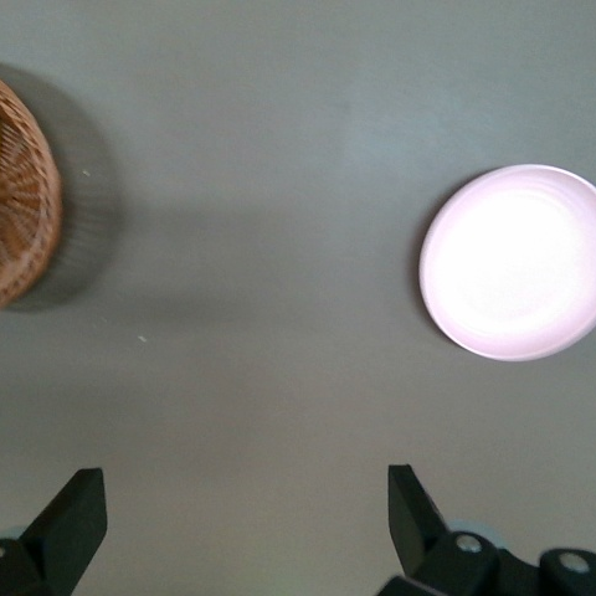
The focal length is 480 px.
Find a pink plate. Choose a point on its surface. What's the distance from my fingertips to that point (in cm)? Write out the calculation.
Where the fingertips would meet: pixel (247, 474), depth ≈ 16.4 cm
Pink plate: pixel (522, 266), depth ≈ 49.3 cm
Ahead = object depth − fingertip depth = 49.3 − 16.4 = 32.9 cm
Right of the fingertips ≈ 26.2 cm
Down from the fingertips ≈ -9.5 cm
Distance = √(ahead² + right² + down²) = √(32.9² + 26.2² + (-9.5)²) = 43.1 cm
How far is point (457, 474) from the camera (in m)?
0.56
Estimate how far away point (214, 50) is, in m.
0.46
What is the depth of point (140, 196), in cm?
49.4
